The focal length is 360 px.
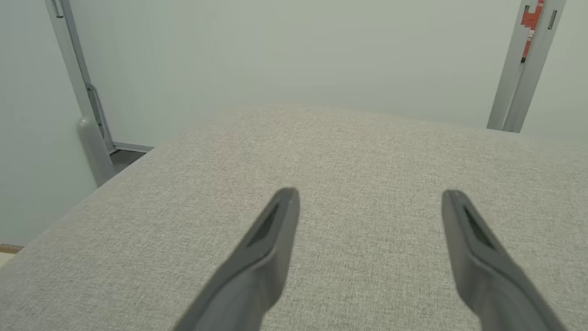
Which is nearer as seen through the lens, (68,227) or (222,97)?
(68,227)

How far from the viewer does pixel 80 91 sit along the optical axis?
80.1 cm

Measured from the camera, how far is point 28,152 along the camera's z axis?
70.6 cm

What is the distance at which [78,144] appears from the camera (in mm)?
804

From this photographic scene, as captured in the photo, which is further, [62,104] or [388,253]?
[62,104]

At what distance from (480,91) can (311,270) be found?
0.660 m

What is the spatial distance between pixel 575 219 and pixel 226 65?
0.788 meters

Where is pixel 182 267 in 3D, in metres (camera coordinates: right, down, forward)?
(-0.077, 0.072, 0.265)

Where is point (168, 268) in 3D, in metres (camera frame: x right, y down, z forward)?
(-0.086, 0.073, 0.266)

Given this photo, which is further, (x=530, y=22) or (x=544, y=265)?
(x=530, y=22)

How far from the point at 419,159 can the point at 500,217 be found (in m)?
0.110

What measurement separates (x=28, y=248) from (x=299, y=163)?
0.233m

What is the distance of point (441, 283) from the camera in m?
0.229

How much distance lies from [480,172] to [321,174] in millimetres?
164

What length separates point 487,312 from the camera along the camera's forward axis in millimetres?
68

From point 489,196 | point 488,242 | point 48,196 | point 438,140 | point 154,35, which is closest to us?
point 488,242

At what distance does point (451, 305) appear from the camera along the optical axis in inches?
8.43

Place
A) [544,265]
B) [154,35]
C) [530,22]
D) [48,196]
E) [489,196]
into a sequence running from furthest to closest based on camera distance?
[154,35], [48,196], [530,22], [489,196], [544,265]

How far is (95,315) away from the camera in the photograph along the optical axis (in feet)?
0.779

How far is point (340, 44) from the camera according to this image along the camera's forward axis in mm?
780

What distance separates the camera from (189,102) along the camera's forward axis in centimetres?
97.2

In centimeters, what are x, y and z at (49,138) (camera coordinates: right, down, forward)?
(-44.7, -4.8, 74.1)

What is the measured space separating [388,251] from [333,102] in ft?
2.049
